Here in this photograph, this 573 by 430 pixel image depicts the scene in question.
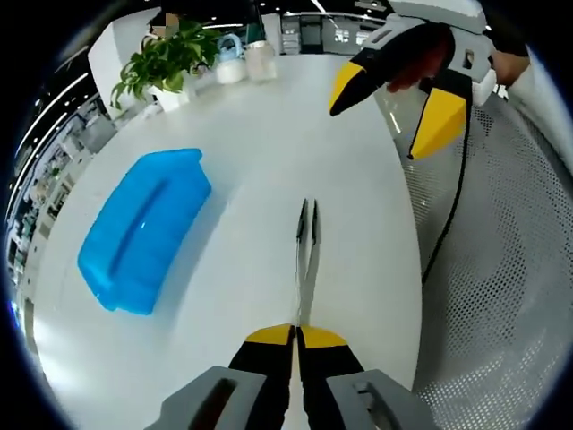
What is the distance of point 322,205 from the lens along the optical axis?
7.06 inches

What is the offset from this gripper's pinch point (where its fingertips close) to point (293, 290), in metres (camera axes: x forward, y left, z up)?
(0.025, 0.005, 0.013)

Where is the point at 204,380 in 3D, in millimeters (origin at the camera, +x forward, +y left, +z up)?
(44, 31, -51)

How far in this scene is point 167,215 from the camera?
0.144 meters

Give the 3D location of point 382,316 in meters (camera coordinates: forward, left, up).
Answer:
(0.123, -0.067, -0.066)

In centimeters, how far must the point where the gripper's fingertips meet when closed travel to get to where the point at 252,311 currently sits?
4.1

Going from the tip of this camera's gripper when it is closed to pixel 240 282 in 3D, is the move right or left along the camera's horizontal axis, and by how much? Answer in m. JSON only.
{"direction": "left", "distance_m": 0.049}

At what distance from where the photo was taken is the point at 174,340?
4.71 inches

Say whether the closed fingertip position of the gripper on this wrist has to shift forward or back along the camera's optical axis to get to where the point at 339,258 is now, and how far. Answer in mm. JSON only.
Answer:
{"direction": "forward", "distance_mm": 35}

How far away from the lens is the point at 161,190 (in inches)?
8.39

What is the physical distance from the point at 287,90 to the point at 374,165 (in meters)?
0.341

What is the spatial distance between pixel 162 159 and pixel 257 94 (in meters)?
0.333

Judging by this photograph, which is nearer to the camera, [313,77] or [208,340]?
[208,340]

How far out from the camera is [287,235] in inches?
6.50

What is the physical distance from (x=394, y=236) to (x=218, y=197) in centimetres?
18.5

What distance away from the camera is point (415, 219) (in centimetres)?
16.9

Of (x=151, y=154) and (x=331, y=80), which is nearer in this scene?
(x=151, y=154)

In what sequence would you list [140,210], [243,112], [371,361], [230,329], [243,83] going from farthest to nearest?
[243,83], [243,112], [140,210], [230,329], [371,361]

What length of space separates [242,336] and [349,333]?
81 mm

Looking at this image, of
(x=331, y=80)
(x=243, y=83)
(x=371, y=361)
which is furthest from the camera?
(x=243, y=83)

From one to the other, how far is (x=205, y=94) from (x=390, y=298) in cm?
73.0

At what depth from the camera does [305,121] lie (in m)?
0.271

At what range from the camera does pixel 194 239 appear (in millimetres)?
170

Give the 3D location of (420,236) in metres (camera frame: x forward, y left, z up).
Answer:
(0.159, -0.125, -0.006)

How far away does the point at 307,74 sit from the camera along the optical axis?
471mm

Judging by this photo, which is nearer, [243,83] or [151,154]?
[151,154]

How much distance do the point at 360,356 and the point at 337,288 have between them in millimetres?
57
